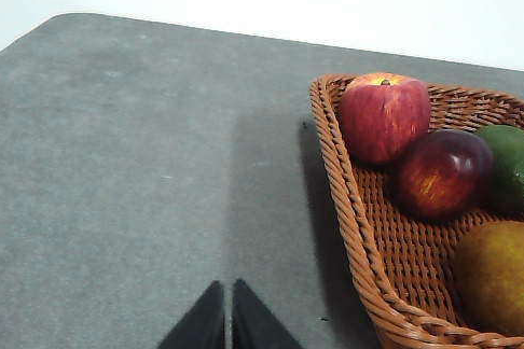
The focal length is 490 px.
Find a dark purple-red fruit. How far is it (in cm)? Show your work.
Location: (442, 173)
Edges: (435, 220), (448, 129)
Apparent size = √((448 − 435)² + (220 − 129)²) = 92 px
Actual size ≈ 6.2 cm
Distance = focal length × actual size / apparent size = 490 × 6.2 / 92 = 33.0 cm
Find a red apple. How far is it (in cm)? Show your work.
Location: (384, 114)
Edges: (384, 73), (384, 164)
Apparent size = 164 − 73 = 91 px
Actual size ≈ 7.1 cm
Distance = focal length × actual size / apparent size = 490 × 7.1 / 91 = 38.2 cm
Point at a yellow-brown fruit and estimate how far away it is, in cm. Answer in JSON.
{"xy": [509, 279], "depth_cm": 24.4}
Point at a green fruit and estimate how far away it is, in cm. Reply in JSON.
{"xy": [520, 166], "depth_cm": 33.5}
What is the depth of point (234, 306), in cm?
26.6
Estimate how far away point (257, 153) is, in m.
0.42
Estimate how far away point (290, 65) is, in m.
0.62
